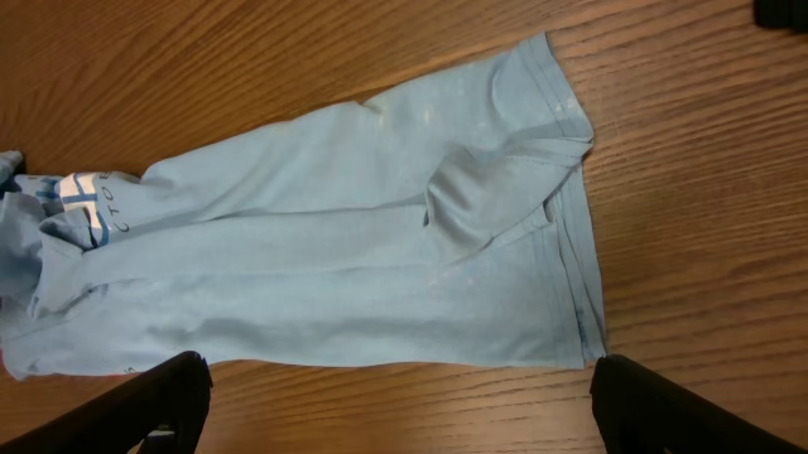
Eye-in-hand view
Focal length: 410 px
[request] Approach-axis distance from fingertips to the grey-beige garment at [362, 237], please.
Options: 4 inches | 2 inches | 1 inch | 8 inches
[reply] 8 inches
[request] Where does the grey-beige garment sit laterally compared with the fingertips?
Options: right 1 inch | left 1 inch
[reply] left 1 inch
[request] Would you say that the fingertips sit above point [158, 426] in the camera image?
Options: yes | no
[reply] yes
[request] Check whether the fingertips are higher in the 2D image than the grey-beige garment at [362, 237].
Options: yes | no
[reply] no
